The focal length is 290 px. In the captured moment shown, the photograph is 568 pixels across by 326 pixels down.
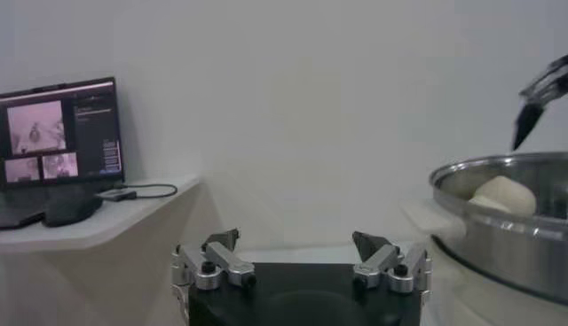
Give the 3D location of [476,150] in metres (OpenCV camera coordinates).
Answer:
(0.415, -0.031, 0.630)

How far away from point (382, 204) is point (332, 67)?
331 millimetres

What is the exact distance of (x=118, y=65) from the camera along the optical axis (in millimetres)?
715

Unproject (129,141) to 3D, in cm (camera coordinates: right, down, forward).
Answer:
(-40.0, -5.9, 74.2)

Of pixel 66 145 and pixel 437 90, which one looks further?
pixel 66 145

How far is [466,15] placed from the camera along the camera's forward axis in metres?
0.592

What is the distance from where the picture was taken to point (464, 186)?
431 mm

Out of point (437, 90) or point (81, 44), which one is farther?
point (81, 44)

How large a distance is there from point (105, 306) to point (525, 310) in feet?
3.230

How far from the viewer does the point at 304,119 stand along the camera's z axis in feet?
2.200

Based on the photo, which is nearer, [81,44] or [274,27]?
[274,27]

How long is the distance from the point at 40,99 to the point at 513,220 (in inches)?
37.65

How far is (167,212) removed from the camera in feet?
2.483

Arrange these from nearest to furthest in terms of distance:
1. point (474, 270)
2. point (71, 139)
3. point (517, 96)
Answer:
point (474, 270)
point (517, 96)
point (71, 139)

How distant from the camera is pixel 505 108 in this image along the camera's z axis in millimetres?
609

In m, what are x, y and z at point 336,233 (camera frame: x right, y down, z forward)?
(0.123, 0.166, 0.701)

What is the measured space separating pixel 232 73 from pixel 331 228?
432 mm

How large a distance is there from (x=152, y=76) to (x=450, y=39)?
26.70 inches

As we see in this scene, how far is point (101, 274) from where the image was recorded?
2.700ft

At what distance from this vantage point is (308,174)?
689 mm

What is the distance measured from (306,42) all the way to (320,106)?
14.3 cm

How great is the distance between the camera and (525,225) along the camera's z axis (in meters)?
0.250

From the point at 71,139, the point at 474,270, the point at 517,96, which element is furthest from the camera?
the point at 71,139
